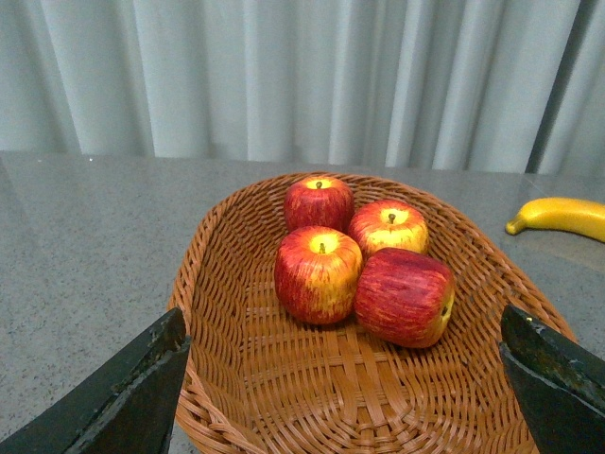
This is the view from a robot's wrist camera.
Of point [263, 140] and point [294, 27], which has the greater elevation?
point [294, 27]
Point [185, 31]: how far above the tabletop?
19.8cm
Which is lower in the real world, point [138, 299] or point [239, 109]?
point [138, 299]
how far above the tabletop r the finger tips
15.3cm
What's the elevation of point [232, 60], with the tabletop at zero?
15.8cm
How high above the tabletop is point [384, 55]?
17.2cm
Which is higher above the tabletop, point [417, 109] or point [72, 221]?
point [417, 109]
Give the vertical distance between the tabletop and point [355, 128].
5.8cm
